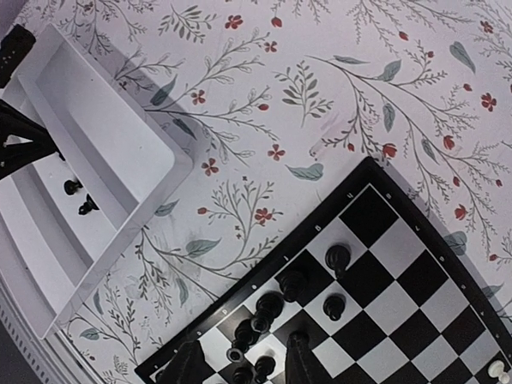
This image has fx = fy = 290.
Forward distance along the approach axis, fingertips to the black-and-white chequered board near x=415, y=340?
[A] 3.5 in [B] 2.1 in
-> [B] 2.1 in
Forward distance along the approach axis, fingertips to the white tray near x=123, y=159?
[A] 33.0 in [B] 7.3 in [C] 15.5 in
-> [B] 7.3 in
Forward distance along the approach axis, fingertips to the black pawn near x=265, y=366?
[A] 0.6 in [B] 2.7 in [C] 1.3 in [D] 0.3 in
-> [B] 2.7 in
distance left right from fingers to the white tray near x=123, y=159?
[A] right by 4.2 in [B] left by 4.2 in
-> [B] left by 4.2 in
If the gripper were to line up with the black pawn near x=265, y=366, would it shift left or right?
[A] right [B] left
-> [A] right
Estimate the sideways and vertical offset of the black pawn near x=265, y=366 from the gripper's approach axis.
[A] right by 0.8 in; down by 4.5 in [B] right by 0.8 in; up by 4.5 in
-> [A] right by 0.8 in; down by 4.5 in
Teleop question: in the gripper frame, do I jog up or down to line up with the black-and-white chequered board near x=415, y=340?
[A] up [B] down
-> [B] down
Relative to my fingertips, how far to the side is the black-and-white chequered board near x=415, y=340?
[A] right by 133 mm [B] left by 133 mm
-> [A] right by 133 mm
